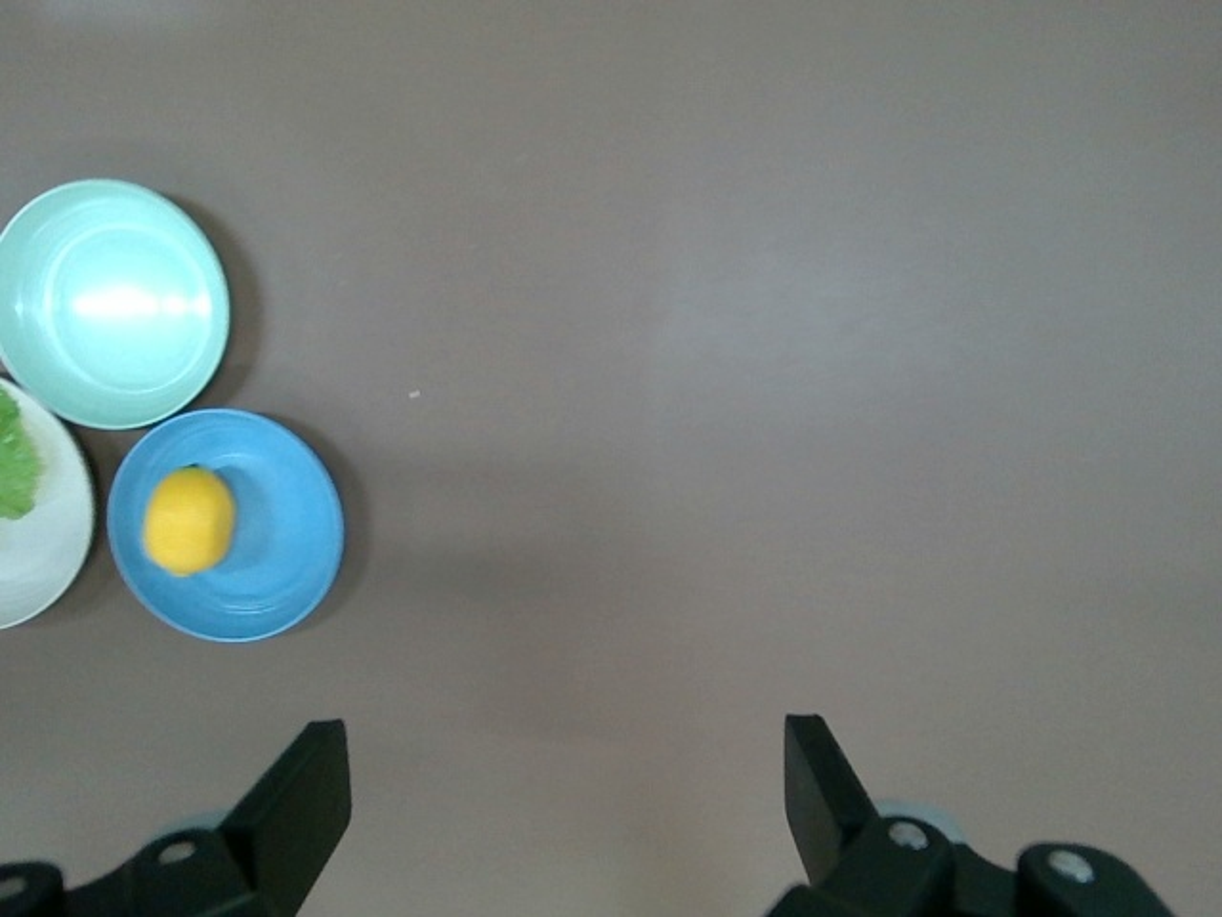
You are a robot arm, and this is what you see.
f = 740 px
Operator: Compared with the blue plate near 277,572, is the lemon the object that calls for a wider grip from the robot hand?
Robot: No.
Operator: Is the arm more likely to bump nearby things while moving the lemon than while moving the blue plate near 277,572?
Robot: No.
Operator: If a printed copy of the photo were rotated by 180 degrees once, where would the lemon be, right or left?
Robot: Right.
